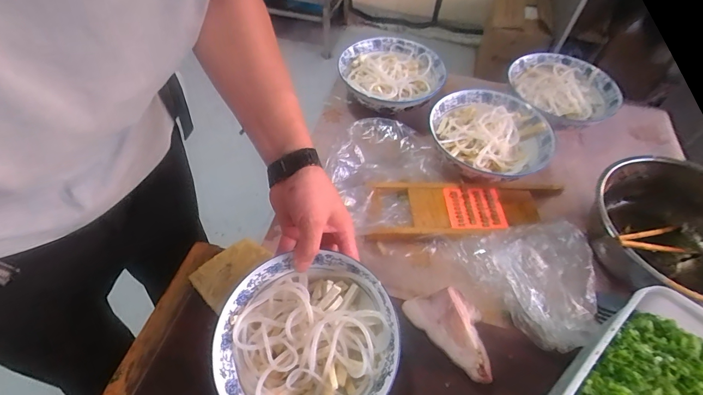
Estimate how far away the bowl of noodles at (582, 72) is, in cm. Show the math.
Edges: (512, 63), (614, 114)
True size ≈ 24.4 cm
Size in the image = √((614 − 512)² + (114 − 63)²) = 114 px
Focal length ≈ 370 px
Distance = focal length × true size / size in the image = 370 × 24.4 / 114 = 79.2 cm
